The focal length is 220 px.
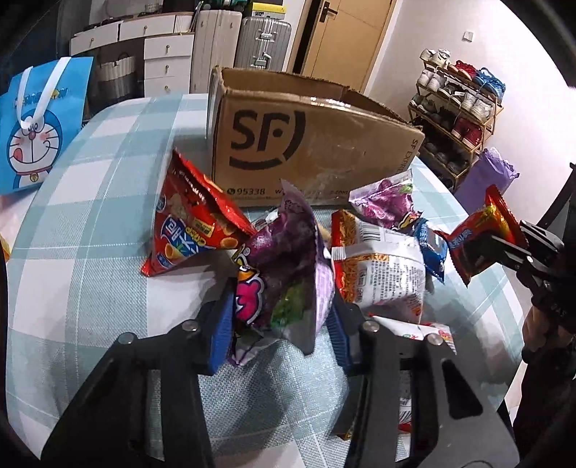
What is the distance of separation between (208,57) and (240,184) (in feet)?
6.058

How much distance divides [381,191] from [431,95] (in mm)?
2177

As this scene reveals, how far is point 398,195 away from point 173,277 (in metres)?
0.251

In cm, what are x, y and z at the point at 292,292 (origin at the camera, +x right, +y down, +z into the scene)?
(0.2, 2.6, 9.6)

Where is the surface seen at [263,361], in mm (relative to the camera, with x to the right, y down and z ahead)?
(-19, 100, 153)

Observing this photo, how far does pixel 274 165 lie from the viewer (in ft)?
0.673

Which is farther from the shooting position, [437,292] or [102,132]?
[102,132]

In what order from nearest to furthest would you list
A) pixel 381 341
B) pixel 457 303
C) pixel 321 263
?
pixel 381 341, pixel 321 263, pixel 457 303

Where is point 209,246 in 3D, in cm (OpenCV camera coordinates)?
(-6.0, 0.9, 16.1)

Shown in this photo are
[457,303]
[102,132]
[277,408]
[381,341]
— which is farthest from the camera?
[102,132]

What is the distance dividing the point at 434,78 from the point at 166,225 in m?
2.179

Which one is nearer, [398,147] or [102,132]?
[398,147]

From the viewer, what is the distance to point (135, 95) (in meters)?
1.396

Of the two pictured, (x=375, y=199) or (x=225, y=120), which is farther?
(x=375, y=199)

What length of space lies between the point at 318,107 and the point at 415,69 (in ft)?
8.480

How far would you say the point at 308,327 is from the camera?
0.087 m

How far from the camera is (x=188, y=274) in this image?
0.184 meters

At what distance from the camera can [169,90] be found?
55.99 inches

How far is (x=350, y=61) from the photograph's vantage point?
6.389 ft

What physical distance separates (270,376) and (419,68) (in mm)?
2726

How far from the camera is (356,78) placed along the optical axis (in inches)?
84.89

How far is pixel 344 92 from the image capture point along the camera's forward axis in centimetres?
32.8

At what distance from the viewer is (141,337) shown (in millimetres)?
136
